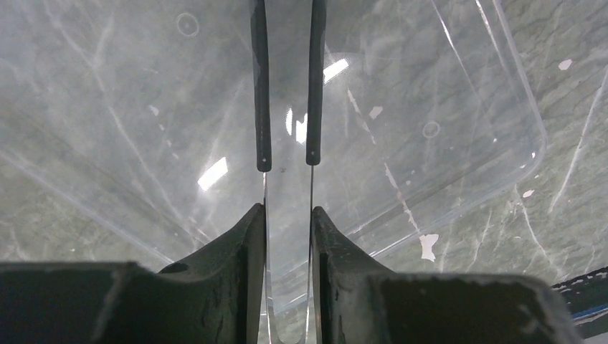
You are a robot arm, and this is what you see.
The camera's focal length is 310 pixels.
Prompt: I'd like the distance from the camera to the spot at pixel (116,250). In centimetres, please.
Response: Approximately 23.1 centimetres.

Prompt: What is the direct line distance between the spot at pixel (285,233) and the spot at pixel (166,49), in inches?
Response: Approximately 5.6 inches.

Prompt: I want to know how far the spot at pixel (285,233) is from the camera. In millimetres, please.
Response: Approximately 233 millimetres.

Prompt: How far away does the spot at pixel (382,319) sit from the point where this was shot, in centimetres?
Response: Approximately 3.2 centimetres.

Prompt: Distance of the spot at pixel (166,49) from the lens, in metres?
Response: Approximately 0.159 metres.

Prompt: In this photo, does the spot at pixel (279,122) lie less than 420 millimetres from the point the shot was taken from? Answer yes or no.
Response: Yes.

